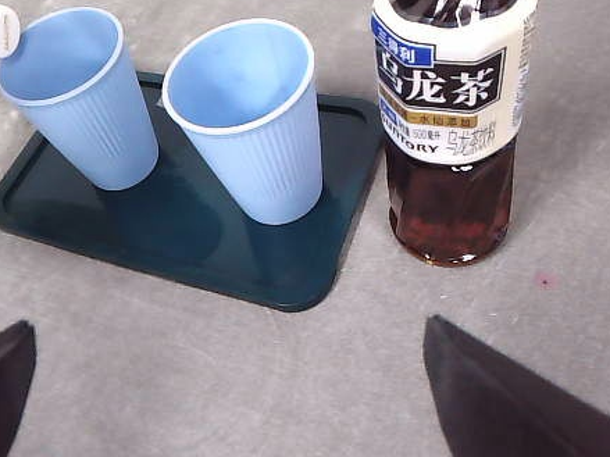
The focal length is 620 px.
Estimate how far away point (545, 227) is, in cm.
35.6
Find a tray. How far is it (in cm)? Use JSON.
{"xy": [192, 254], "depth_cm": 40.0}
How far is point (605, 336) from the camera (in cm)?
31.5
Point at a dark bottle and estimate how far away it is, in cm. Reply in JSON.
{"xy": [453, 93], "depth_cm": 24.4}
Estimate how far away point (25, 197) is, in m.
0.464
